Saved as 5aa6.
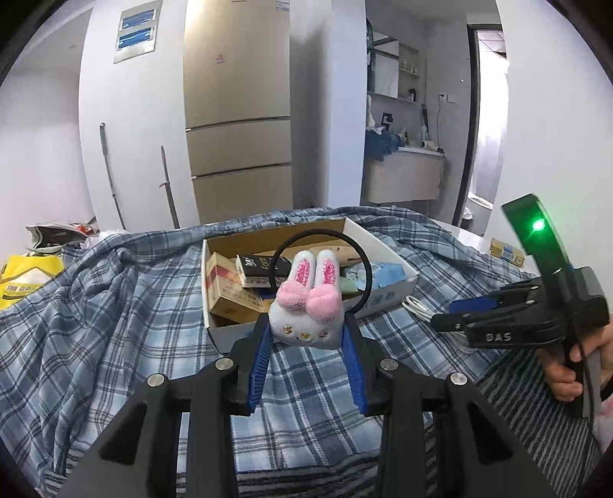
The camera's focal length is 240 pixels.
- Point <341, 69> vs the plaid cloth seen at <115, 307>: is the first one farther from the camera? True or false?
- True
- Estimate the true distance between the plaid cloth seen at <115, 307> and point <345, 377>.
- They're about 0.292 m apart.
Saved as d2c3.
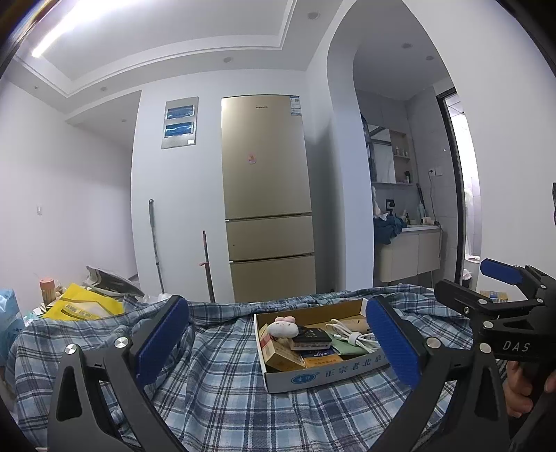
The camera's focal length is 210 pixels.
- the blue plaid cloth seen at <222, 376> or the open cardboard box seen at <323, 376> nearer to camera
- The open cardboard box is closer.
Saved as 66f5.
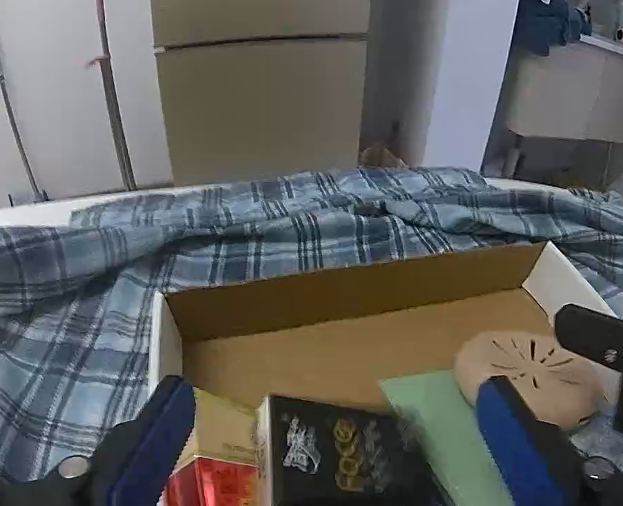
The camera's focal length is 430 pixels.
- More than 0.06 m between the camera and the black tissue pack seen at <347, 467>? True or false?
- True
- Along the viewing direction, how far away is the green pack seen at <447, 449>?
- Looks like 0.159 m.
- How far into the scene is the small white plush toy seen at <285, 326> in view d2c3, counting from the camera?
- Looks like 0.281 m.
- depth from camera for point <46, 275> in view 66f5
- That's 0.236 m.
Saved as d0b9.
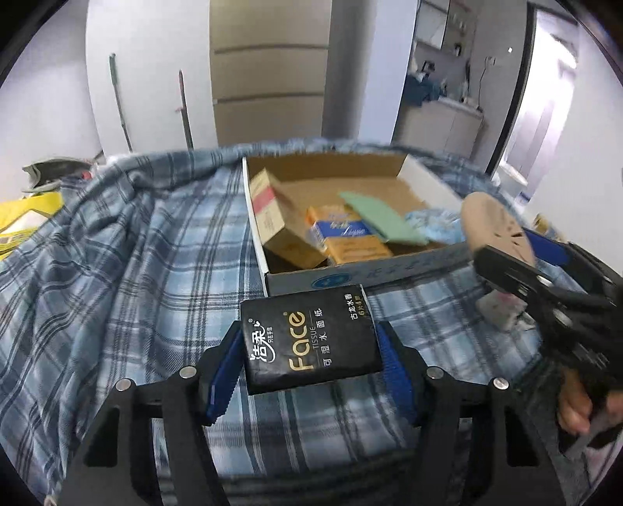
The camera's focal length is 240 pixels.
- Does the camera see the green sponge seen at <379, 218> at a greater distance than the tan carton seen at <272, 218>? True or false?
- True
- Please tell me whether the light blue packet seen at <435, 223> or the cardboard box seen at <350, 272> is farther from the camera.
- Probably the light blue packet.
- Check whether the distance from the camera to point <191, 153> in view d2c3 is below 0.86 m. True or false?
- False
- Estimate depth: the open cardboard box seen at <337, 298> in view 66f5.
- 0.231 m, roughly.
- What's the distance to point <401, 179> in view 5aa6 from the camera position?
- 1.524 m or so.
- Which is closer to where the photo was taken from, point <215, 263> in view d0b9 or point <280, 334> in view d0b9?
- The closer one is point <280, 334> in view d0b9.
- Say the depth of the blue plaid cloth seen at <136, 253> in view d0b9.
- Roughly 0.200 m from the viewpoint.
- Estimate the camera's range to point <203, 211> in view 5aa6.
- Point <203, 211> in view 5aa6 sits about 1.131 m away.
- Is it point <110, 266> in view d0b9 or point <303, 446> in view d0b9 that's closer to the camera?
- It's point <303, 446> in view d0b9.
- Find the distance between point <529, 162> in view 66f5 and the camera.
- 1.923 m.
